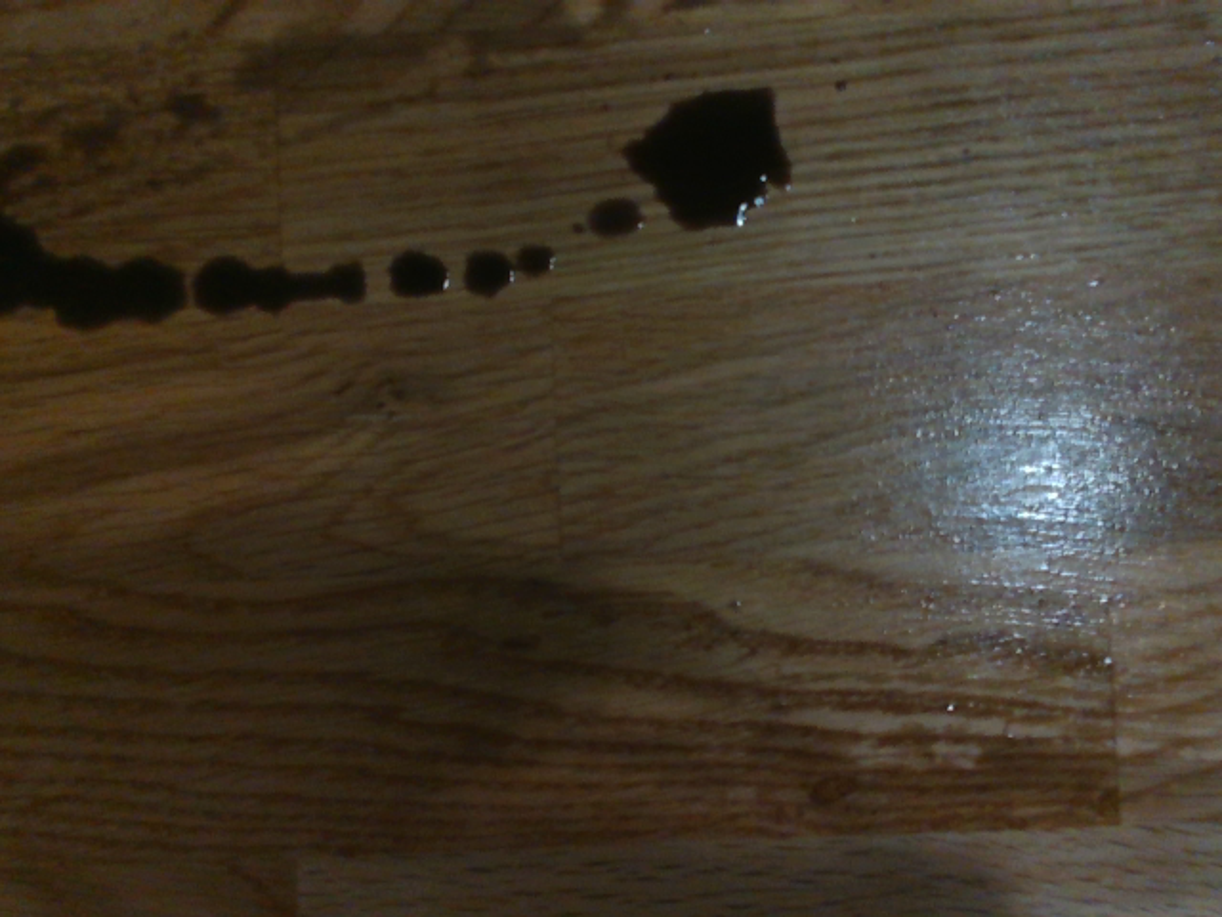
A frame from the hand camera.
[request] Quick check: width of the spill at (709, 153)? Reply in plain English.
[reply] Width-wise, the spill at (709, 153) comes in at 0.026 meters.
[request] What is the distance between the camera and the spill at (709, 153)? Reply in plain English.
[reply] The distance between the lens and the spill at (709, 153) is 0.215 meters.
